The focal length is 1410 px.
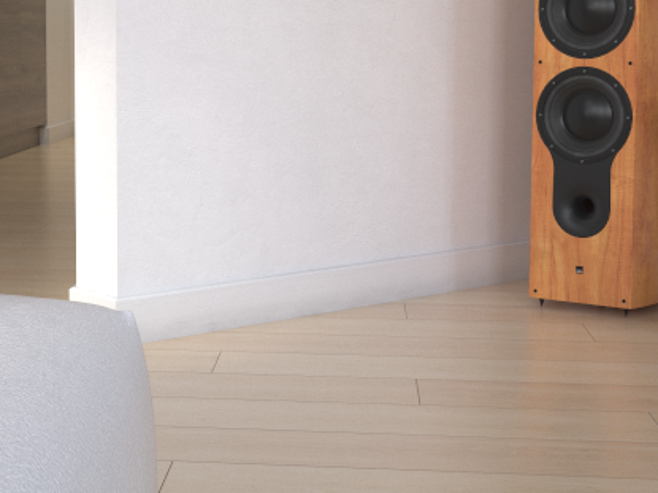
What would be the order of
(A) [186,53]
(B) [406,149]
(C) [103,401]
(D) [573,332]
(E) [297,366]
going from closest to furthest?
(C) [103,401], (E) [297,366], (A) [186,53], (D) [573,332], (B) [406,149]

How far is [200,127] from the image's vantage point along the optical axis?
9.55ft

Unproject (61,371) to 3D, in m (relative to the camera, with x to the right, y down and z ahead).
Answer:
(-0.18, 0.08, 0.94)

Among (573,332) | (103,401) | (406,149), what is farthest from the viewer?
(406,149)

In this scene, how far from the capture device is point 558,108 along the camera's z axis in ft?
10.6

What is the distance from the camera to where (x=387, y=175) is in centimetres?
331

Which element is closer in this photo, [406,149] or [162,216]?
[162,216]

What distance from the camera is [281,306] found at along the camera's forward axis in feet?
10.2

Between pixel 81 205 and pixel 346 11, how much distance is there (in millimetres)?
759

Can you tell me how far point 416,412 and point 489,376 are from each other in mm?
303

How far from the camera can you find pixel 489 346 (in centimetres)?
290

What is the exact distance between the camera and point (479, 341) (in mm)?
2937

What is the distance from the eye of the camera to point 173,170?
287cm

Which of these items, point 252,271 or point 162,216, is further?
point 252,271

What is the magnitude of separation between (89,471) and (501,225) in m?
2.80

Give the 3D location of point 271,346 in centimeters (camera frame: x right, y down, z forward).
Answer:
(-12, 20, 285)

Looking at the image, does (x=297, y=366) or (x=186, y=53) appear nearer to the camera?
(x=297, y=366)

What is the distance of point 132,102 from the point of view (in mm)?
2782

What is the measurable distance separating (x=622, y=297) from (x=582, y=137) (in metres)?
0.36

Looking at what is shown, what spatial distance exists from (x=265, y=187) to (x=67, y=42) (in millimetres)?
5451

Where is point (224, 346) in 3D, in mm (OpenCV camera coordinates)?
(-212, 200, 2842)

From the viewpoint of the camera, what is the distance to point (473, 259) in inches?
139

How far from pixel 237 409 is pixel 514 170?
1.47m
